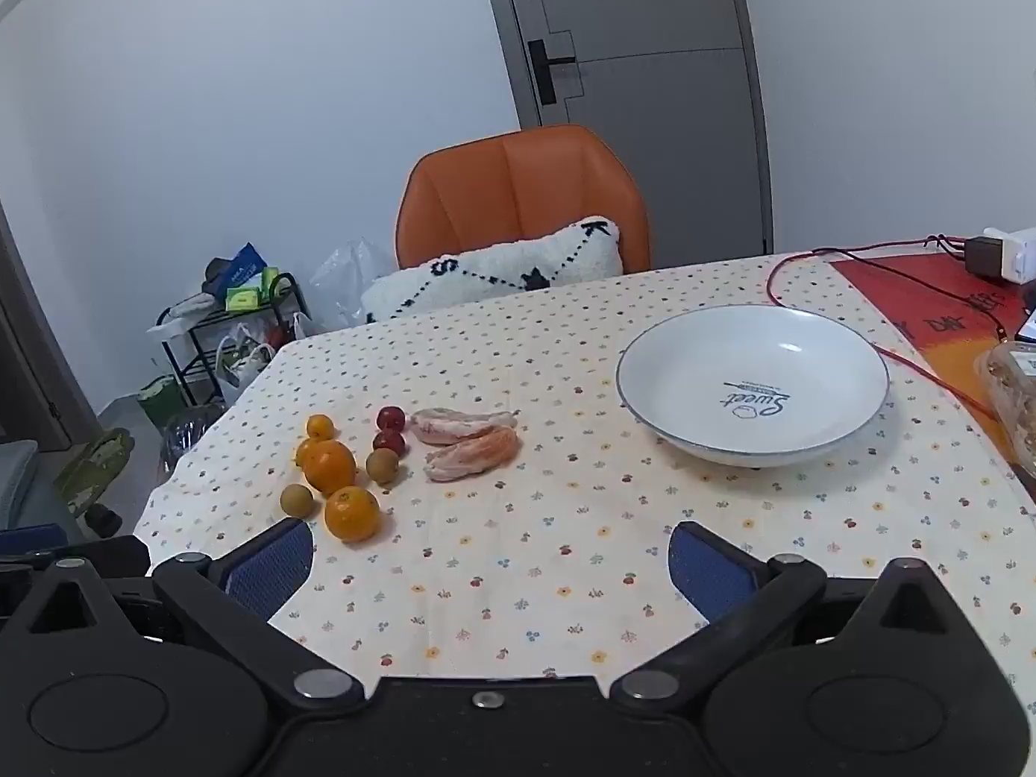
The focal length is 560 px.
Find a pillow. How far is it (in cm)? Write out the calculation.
Pixel: (582, 253)
Edge pixels: (364, 291), (617, 244)
Span in the image = √((617 − 364)² + (291 − 244)²) = 257 px
True span ≈ 46.6 cm
Distance = focal length × true span ÷ span in the image = 560 × 46.6 ÷ 257 = 101.5 cm
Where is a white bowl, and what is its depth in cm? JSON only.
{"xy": [739, 385], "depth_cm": 40.9}
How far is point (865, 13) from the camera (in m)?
0.831
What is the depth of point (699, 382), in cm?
42.5
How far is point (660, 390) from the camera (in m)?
0.418
